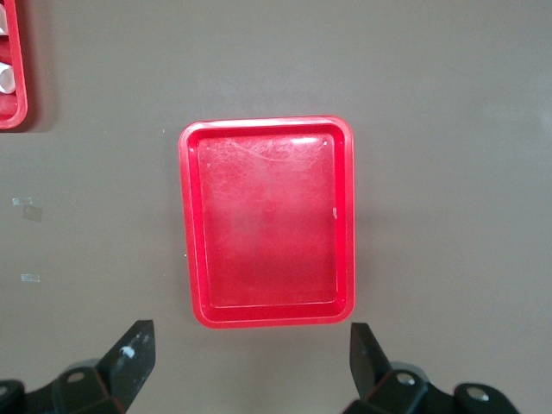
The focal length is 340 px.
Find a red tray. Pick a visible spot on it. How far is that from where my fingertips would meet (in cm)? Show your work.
Where the fingertips would meet: at (256, 329), depth: about 16.4 cm
Red tray: at (269, 183), depth: about 54.5 cm
Ahead = object depth - fingertip depth = 54.5 - 16.4 = 38.1 cm
Right of the fingertips: about -0.3 cm
Down from the fingertips: about -10.1 cm
Straight-line distance = sqrt(ahead^2 + right^2 + down^2) = sqrt(38.1^2 + (-0.3)^2 + (-10.1)^2) = 39.4 cm
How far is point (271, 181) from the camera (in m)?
0.545
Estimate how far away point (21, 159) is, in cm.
53.8
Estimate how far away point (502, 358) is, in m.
0.594
